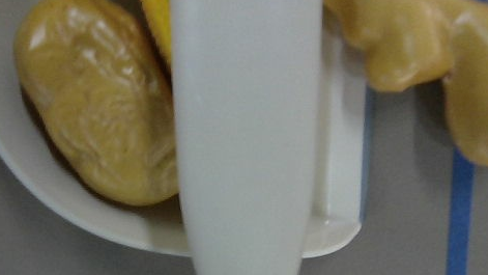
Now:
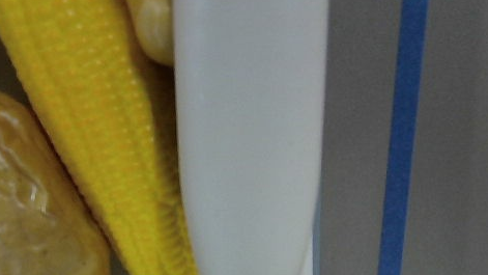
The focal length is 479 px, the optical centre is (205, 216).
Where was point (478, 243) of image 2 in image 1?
out of view
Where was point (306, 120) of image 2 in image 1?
moved
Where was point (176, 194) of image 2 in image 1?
hidden
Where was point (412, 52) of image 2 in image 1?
out of view
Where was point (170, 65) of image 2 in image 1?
out of view
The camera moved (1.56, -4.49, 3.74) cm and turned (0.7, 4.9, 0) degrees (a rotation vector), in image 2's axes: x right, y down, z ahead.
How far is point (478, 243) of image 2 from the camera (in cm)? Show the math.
In image 1: out of view, so can't triangulate
Depth ≈ 20.8 cm
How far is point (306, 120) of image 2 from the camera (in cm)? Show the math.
In image 1: it moved, so can't triangulate
Depth ≈ 11.7 cm
